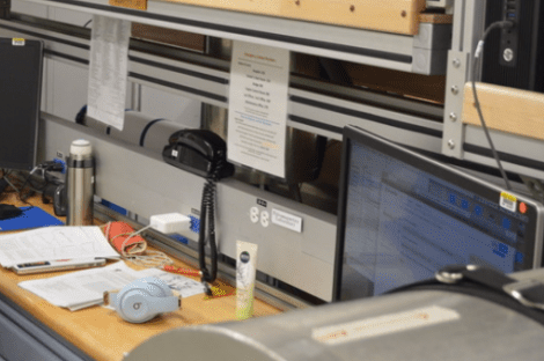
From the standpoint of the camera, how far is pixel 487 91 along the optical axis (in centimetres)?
160

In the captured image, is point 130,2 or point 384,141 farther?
point 130,2

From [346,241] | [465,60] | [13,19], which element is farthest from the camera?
[13,19]

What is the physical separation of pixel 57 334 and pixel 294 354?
182cm

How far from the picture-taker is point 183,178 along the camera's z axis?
2.66 metres

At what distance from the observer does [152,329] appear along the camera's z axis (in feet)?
7.34

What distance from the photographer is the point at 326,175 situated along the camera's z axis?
8.22 feet

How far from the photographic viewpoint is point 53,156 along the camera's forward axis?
11.0 ft

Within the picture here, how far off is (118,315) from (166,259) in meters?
0.43

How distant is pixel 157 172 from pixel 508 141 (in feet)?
4.43

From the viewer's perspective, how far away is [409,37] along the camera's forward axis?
1.72 metres

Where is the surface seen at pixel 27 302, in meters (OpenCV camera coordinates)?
(-0.57, 0.28, 2.40)

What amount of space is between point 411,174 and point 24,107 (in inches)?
70.9

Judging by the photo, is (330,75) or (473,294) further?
(330,75)

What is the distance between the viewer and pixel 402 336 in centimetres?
67

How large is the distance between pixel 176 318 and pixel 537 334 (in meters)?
1.71

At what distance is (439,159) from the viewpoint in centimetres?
188

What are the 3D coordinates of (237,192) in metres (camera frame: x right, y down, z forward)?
(-0.08, 0.03, 2.48)

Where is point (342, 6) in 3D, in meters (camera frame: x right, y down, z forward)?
(0.12, -0.31, 1.81)

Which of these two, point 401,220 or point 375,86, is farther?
point 375,86

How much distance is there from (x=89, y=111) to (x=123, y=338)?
1.08m

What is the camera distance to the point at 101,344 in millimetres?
2149

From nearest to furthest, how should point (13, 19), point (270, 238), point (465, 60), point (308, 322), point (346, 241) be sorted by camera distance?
point (308, 322), point (465, 60), point (346, 241), point (270, 238), point (13, 19)
